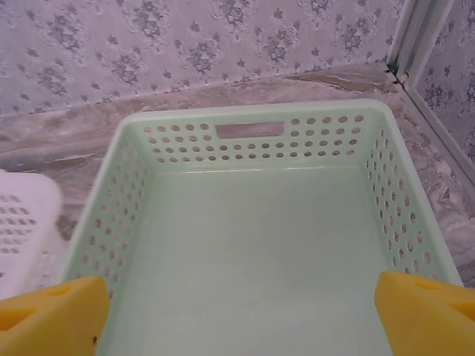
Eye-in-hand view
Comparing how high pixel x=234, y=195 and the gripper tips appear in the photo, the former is higher.
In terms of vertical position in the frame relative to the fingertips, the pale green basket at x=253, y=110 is further up.
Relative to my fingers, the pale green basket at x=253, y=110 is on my right.
